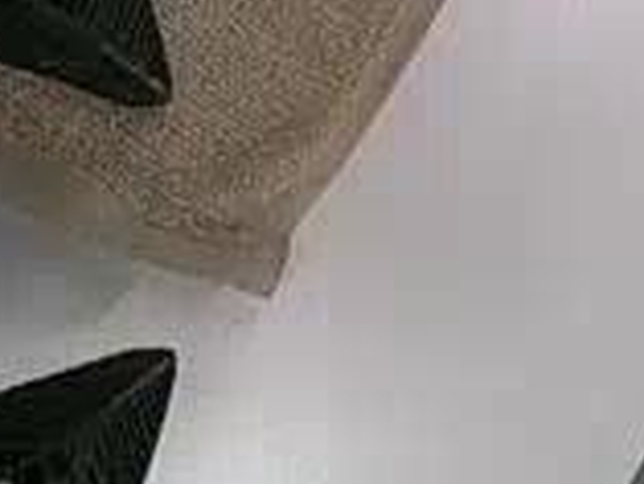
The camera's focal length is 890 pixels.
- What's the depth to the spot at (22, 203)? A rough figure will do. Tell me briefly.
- The camera sees the spot at (22, 203) at a depth of 20 centimetres.
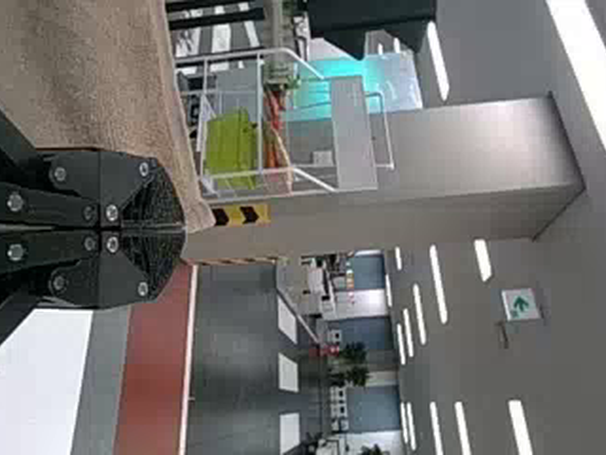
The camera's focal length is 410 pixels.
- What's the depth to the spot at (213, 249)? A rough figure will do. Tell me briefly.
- The camera sees the spot at (213, 249) at a depth of 305 centimetres.
